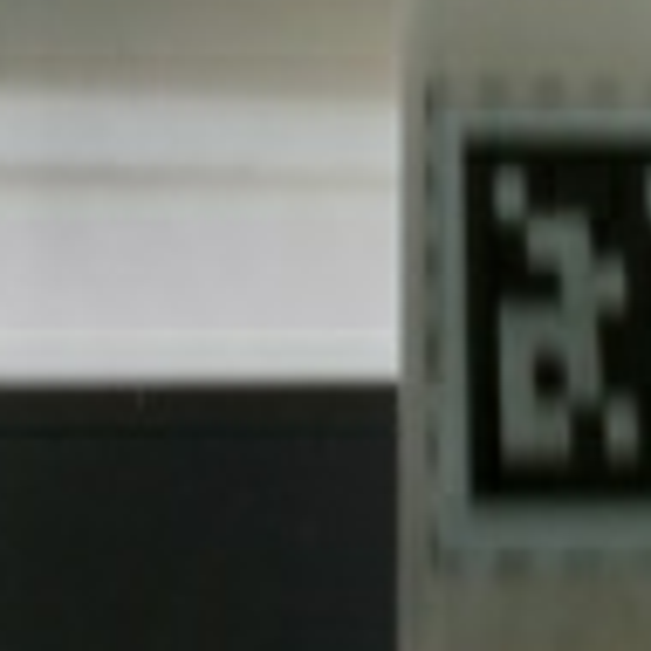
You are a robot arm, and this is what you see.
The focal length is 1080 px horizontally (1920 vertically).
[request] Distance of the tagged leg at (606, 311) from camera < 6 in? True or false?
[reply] true
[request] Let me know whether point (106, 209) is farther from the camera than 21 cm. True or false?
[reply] false
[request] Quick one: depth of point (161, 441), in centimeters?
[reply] 20.4 cm
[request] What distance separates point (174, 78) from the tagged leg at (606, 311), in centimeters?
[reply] 6.8 cm
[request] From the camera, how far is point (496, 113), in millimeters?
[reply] 89 mm
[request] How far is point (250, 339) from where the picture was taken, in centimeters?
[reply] 14.8 cm
